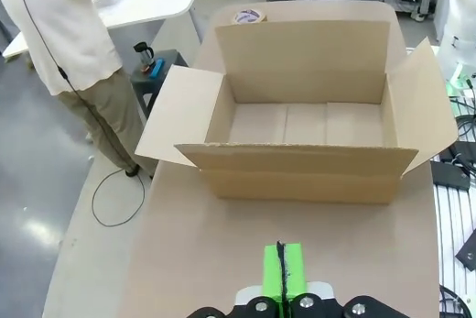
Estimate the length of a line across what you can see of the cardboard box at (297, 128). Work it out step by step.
Actual size ≈ 33.5 cm
Opposite edges: (295, 198), (302, 20)
Apparent size = sqrt((302 - 295)^2 + (198 - 20)^2) = 178 px
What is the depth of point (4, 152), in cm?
221.9
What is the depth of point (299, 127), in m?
0.722
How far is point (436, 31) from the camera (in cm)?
216.0
